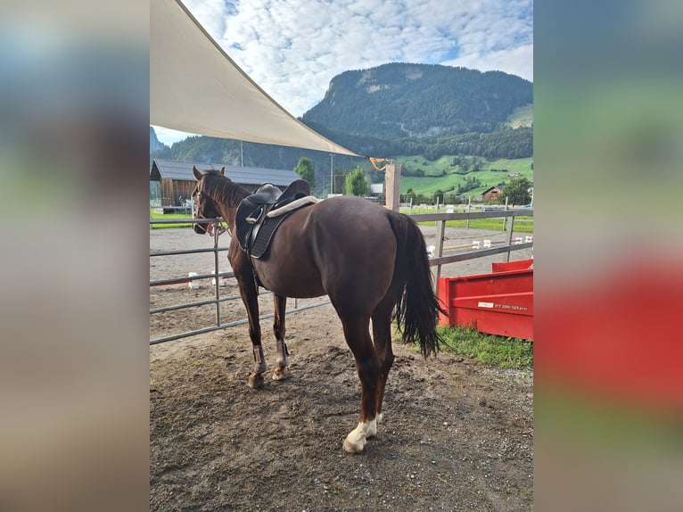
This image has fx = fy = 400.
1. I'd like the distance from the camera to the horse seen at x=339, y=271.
2.84 m
